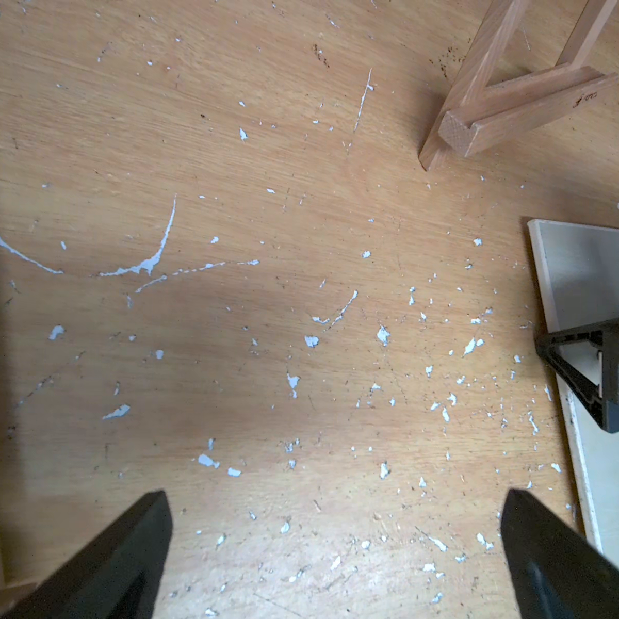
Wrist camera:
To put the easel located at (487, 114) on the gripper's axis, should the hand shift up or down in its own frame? The gripper should go up.
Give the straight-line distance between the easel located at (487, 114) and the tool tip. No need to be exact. About 10 inches from the easel located at (487, 114).
